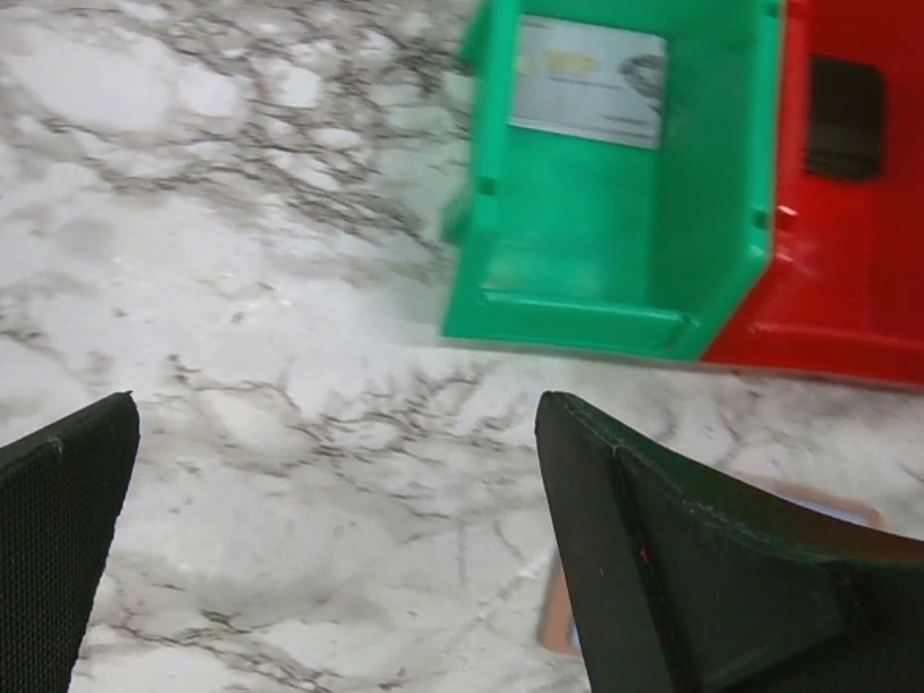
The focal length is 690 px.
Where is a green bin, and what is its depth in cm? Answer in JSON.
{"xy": [608, 222], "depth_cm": 34.7}
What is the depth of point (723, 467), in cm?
34.5
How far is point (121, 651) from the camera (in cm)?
31.4
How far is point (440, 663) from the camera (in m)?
0.326
